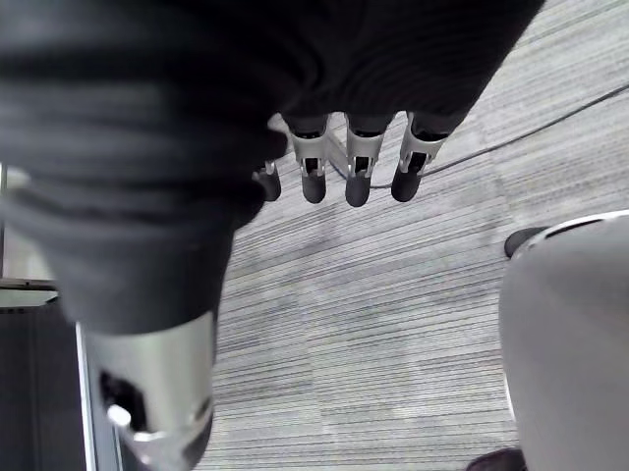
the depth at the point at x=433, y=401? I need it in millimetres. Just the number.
548
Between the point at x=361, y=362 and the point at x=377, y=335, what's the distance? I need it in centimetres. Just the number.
6.6
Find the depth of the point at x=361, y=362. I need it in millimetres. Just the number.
603
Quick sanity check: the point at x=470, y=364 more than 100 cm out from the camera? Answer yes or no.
no
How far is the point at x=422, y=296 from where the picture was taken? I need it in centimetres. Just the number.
57.3
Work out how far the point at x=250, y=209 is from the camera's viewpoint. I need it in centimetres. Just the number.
6.3
